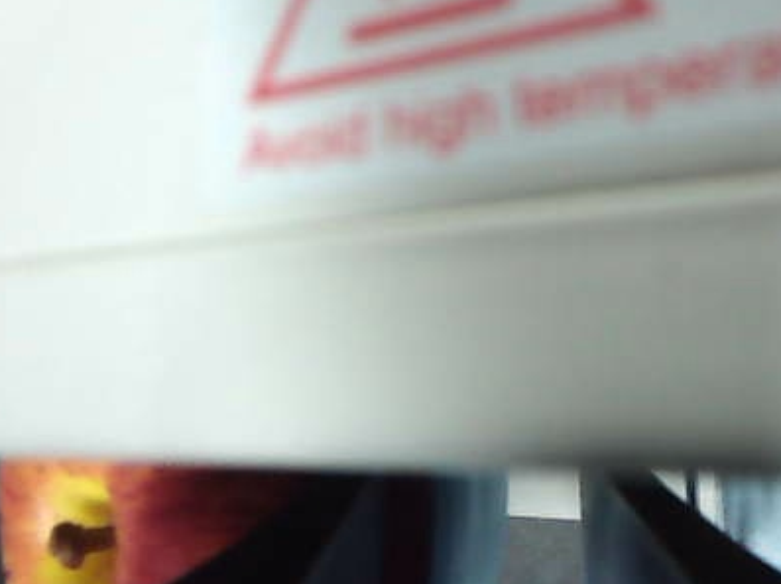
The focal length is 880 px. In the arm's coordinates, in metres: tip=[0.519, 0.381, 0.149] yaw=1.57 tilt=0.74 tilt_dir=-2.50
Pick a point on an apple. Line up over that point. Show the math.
Apple: at (87, 539)
Where the gripper would land: (492, 461)
Error right in the picture ≈ -0.070 m
Error up in the picture ≈ -0.013 m
Picture right, in the arm's axes = (cos(yaw), sin(yaw)) = (cos(1.57), sin(1.57)) = (0.001, 1.000)
Picture up, in the arm's axes = (-sin(yaw), cos(yaw)) = (-1.000, 0.001)
Move = error right · picture right + error up · picture up = -0.070 · (0.001, 1.000) + (-0.013) · (-1.000, 0.001) = (0.013, -0.070) m
New position = tip + move = (0.519, 0.381) + (0.013, -0.070) = (0.532, 0.311) m
Distance to move = √(0.013² + (-0.070)²) = 0.071 m
Lined up already (within 0.02 m)? 0.071 ≥ 0.02, so no
